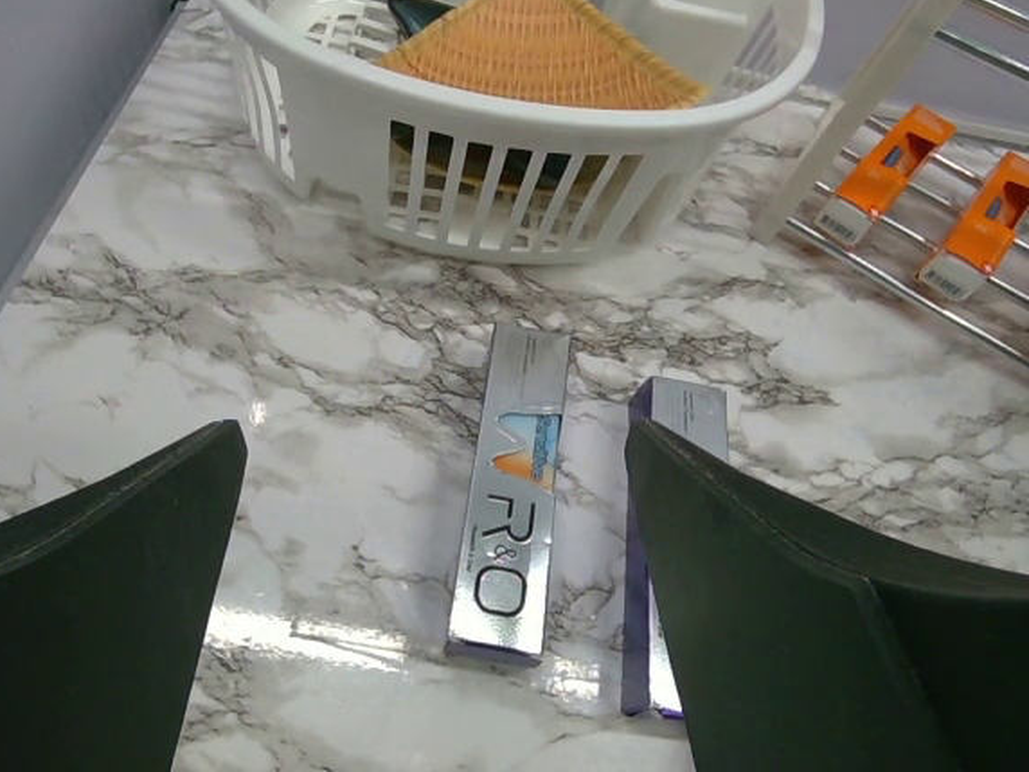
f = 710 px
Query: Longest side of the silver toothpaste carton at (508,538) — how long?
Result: Roughly 18.6 centimetres.
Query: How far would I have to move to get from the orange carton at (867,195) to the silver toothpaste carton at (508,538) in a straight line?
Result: Roughly 37.0 centimetres.
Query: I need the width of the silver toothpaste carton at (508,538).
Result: Roughly 4.5 centimetres.
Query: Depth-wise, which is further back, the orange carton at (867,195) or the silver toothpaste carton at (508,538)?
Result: The orange carton.
